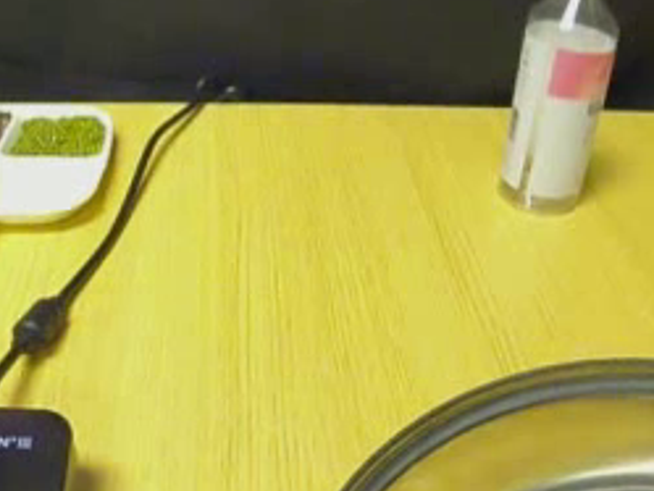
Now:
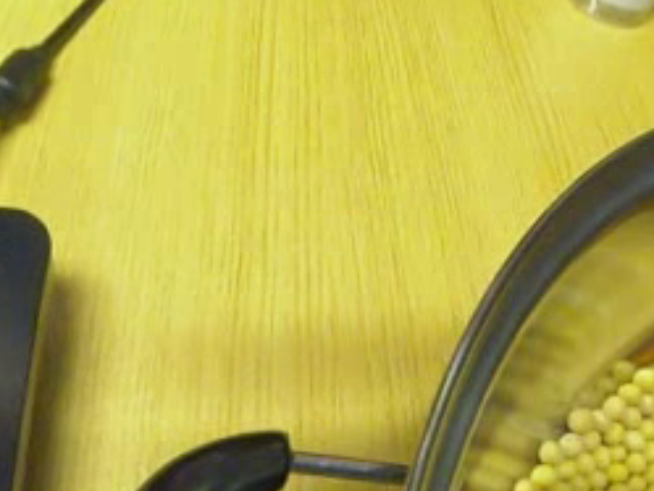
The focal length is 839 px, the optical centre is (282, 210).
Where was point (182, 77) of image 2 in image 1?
[176, 308]
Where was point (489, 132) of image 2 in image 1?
[439, 321]
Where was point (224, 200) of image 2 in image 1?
[217, 402]
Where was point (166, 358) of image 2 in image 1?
out of view
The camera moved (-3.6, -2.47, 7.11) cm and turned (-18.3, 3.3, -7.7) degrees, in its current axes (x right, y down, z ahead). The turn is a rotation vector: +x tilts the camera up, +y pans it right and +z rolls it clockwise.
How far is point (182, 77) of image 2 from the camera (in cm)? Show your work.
In image 1: (176, 308)
Lens distortion: too large to triangulate
Depth by eye: about 36.0 cm
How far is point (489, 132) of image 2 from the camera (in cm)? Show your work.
In image 1: (439, 321)
Lens distortion: too large to triangulate
Depth by eye: about 36.6 cm
